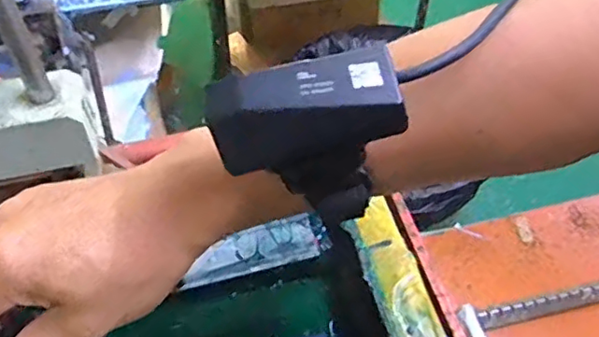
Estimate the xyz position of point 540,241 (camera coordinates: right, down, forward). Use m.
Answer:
(0.392, 0.117, 0.980)

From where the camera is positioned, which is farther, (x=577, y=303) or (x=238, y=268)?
(x=577, y=303)

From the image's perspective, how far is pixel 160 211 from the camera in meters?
0.253

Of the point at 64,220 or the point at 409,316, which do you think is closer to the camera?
the point at 64,220

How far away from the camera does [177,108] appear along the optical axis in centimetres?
201.9

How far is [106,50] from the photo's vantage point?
1.171 meters

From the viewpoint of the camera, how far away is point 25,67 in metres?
0.475

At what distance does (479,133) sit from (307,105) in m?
0.078

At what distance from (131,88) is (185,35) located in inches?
38.09

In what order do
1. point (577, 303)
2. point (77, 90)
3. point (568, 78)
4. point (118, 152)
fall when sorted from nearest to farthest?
point (568, 78)
point (77, 90)
point (118, 152)
point (577, 303)

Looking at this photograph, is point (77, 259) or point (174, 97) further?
point (174, 97)

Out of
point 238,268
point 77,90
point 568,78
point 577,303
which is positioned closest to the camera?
point 568,78

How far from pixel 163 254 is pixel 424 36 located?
0.482 ft

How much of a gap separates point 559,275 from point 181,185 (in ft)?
2.788

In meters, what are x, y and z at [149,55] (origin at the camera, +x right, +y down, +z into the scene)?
(-0.319, -0.241, 1.242)

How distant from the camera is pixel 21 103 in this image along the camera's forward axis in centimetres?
49.6

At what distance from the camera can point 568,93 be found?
0.760 ft

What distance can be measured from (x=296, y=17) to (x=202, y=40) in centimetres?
38.8

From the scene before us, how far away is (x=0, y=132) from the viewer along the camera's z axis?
0.492 metres

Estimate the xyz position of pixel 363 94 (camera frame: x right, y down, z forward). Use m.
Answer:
(0.022, -0.026, 0.209)

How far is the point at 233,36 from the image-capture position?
212.4cm

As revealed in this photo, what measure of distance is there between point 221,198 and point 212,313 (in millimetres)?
292

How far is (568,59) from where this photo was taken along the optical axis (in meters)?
0.229
